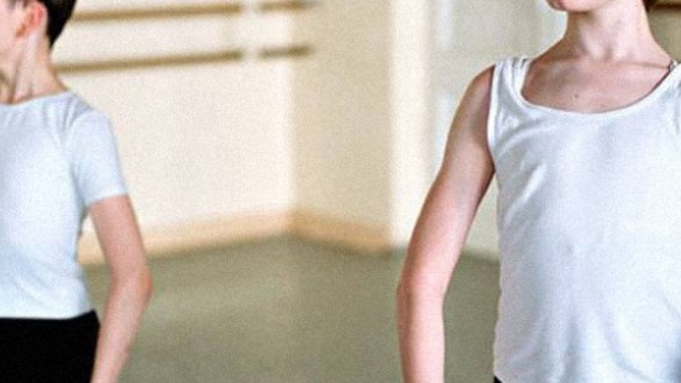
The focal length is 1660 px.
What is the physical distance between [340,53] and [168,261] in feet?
3.62

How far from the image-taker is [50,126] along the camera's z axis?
7.74ft

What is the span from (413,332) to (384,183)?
5012 millimetres

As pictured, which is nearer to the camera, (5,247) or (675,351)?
(675,351)

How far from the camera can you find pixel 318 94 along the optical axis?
6.85 m

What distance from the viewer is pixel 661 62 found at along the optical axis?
1.60m

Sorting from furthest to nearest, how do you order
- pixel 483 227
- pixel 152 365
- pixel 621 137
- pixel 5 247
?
pixel 483 227 → pixel 152 365 → pixel 5 247 → pixel 621 137

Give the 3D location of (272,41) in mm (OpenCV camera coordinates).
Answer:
(-283, -624, 6890)

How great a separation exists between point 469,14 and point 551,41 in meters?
0.44

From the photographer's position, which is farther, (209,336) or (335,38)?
(335,38)

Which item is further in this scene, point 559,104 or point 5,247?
point 5,247

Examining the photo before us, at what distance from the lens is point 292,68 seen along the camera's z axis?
6956 millimetres

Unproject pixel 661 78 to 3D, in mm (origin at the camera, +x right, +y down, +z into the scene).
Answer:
(305, -108, 1575)

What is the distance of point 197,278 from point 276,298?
49cm

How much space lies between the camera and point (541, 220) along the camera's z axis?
5.08 ft

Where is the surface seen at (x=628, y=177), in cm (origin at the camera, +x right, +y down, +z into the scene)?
(27, -1, 153)

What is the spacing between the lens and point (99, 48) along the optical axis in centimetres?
635

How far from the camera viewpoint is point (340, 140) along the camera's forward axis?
6773 mm

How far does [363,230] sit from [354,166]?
27 centimetres

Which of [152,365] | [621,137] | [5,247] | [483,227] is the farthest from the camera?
[483,227]

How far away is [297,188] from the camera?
23.0 feet

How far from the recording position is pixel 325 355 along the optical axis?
4.91 m

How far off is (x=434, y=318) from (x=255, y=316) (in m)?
3.89
